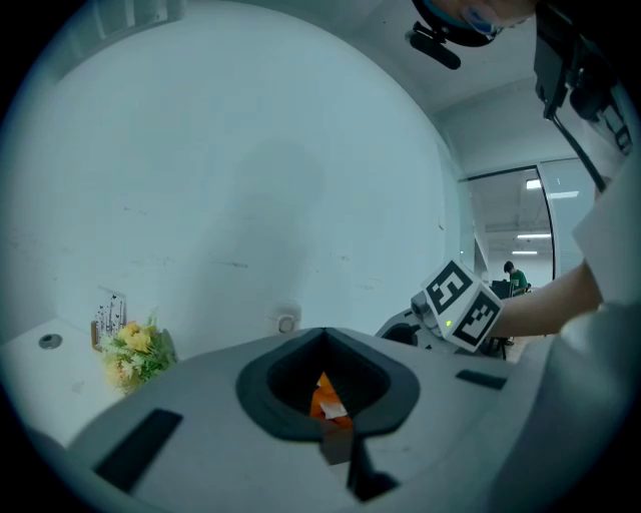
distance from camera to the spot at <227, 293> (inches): 11.1
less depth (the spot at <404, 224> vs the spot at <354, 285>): spot at <354, 285>
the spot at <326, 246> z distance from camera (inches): 15.5
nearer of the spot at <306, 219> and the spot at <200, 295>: spot at <200, 295>
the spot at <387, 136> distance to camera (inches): 21.0
